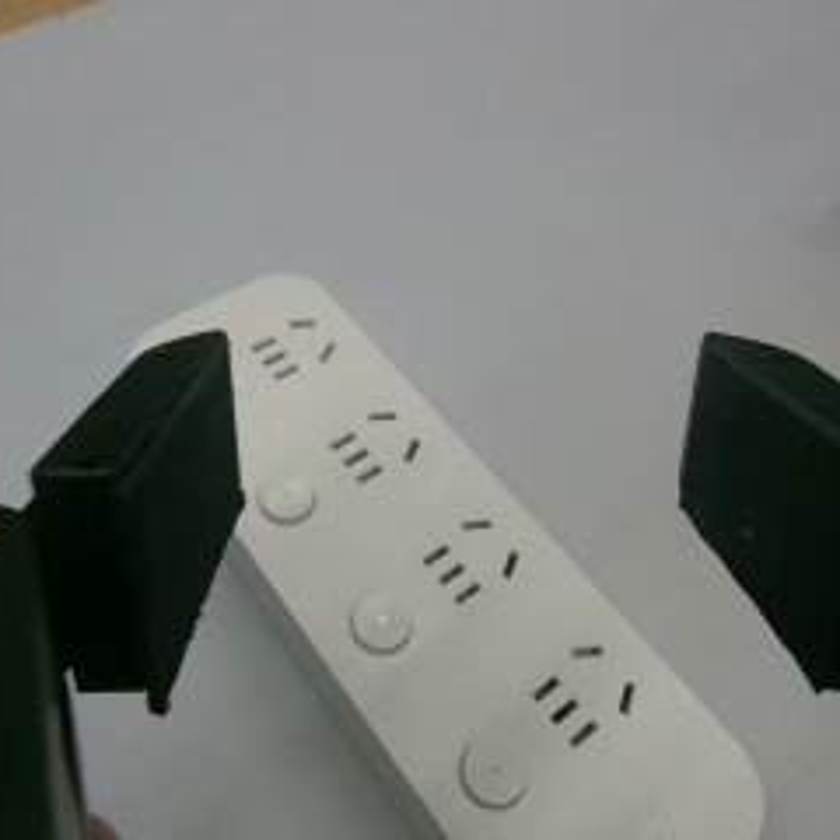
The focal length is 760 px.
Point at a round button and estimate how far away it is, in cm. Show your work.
Location: (495, 764)
Edge pixels: (463, 771), (526, 771)
Size in the image = 526 − 463 = 63 px
True size ≈ 1.4 cm
Distance from the camera = focal length × true size ÷ size in the image = 760 × 1.4 ÷ 63 = 16.9 cm
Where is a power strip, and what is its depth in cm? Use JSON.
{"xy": [530, 726], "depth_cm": 17.6}
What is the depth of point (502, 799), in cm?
16.6
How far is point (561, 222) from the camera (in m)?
0.322
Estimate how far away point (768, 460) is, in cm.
9.1
